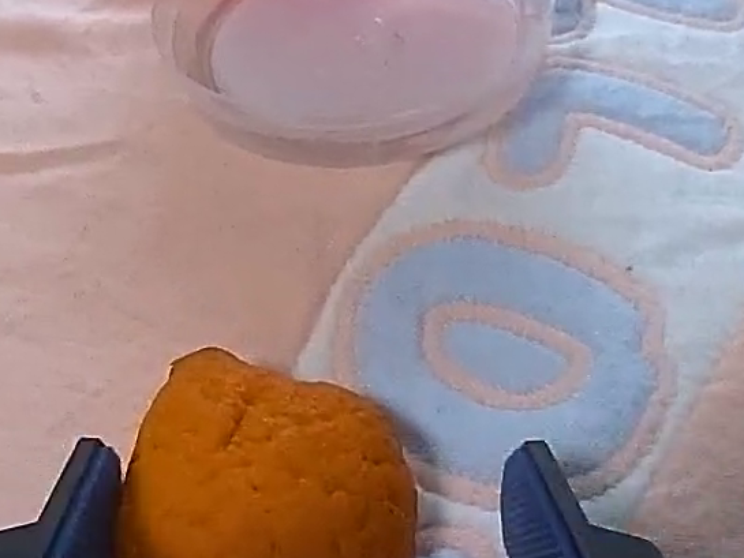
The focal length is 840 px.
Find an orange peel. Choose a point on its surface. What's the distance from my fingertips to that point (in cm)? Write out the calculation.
Where the fingertips would meet: pixel (317, 477), depth ~ 12.9 cm
Orange peel: pixel (265, 512), depth ~ 10.8 cm
Ahead = object depth - fingertip depth = 10.8 - 12.9 = -2.1 cm
Right of the fingertips ~ -0.7 cm
Down from the fingertips ~ -0.1 cm
Total distance = sqrt(ahead**2 + right**2 + down**2) = sqrt((-2.1)**2 + (-0.7)**2 + (-0.1)**2) = 2.2 cm
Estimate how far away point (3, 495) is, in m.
0.142
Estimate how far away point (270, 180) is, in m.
0.177
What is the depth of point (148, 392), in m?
0.151
